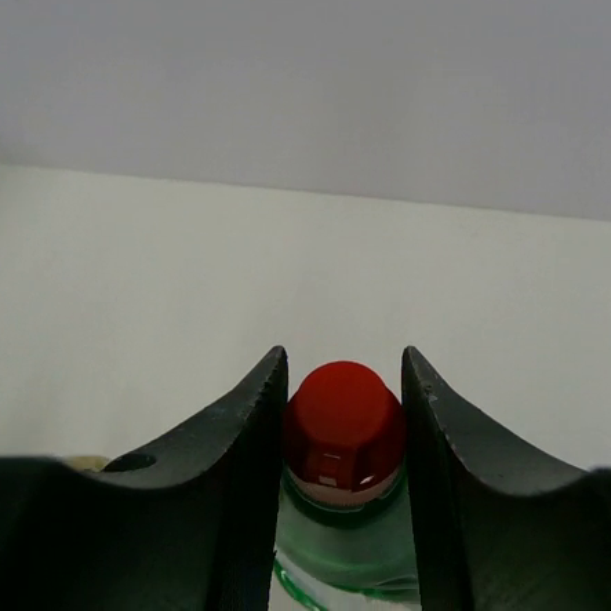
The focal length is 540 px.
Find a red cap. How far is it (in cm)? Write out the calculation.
Pixel: (342, 421)
Opposite edges: (344, 362), (344, 504)
Apparent size = 504 - 362 = 142 px
Actual size ≈ 3.1 cm
Distance = focal length * actual size / apparent size = 540 * 3.1 / 142 = 11.8 cm
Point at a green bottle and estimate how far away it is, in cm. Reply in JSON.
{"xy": [346, 548], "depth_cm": 13.2}
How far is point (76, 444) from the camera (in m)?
0.411
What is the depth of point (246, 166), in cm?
52.6
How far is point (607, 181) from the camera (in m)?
0.465
